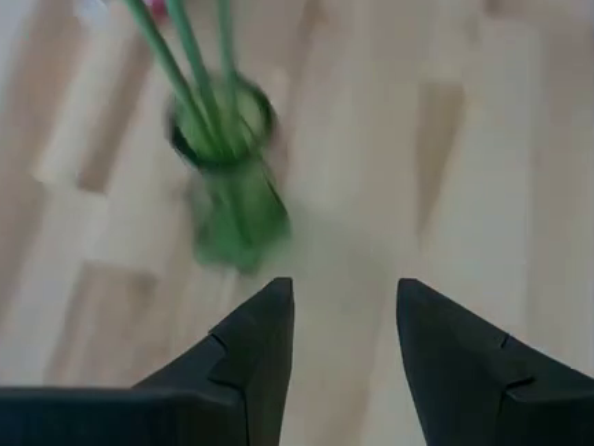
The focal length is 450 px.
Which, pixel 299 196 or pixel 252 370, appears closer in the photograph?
pixel 252 370

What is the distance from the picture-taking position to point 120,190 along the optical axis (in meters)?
0.273

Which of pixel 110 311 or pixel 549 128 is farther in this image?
pixel 549 128

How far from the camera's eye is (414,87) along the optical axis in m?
0.311

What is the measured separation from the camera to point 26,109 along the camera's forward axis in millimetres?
281

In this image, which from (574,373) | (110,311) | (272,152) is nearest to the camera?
(574,373)

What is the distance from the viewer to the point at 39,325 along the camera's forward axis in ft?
0.812

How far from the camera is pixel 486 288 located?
27.5 cm

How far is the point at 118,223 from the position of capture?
267mm

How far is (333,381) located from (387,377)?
0.103ft

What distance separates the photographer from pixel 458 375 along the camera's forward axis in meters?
0.072

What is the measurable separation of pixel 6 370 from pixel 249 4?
27.5 centimetres

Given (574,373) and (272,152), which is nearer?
(574,373)

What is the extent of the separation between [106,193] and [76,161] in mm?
28

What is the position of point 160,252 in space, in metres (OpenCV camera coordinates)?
(-0.080, 0.017, 0.264)

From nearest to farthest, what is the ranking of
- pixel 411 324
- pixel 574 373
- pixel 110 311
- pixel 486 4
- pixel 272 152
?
pixel 574 373 → pixel 411 324 → pixel 110 311 → pixel 272 152 → pixel 486 4

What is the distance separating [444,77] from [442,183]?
82mm

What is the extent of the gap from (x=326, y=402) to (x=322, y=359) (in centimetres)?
2.3

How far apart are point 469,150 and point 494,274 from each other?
0.280 ft

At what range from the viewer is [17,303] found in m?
0.250

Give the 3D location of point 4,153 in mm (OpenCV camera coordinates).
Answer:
(-176, -42, 272)

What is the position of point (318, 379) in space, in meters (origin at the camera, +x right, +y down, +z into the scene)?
(0.012, 0.089, 0.253)

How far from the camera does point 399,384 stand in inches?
10.07
